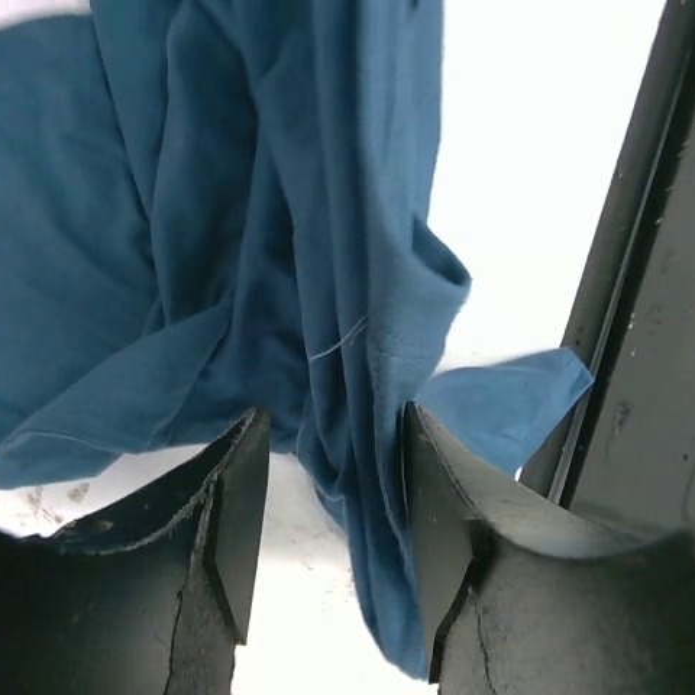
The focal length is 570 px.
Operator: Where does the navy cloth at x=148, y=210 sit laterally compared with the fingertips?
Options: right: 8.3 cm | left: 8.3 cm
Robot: left: 8.3 cm
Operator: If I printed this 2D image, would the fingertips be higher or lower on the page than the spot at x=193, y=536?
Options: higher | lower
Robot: higher
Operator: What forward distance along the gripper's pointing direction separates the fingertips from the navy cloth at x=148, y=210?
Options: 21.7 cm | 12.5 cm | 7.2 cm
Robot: 12.5 cm
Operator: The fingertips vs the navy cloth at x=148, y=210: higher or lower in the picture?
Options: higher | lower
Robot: lower
